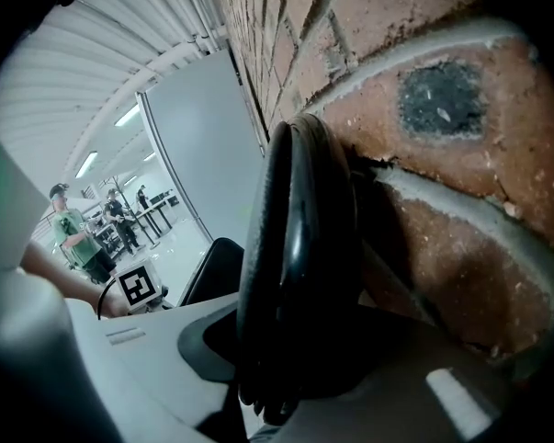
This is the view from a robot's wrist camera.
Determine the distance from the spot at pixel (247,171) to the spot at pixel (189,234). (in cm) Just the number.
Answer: 249.1
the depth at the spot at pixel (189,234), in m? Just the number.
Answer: 2.539
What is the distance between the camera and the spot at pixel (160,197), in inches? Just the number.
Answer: 140.1
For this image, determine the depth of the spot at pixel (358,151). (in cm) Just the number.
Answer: 9.5
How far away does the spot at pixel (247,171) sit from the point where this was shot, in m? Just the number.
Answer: 0.712
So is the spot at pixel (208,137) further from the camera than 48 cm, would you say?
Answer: yes
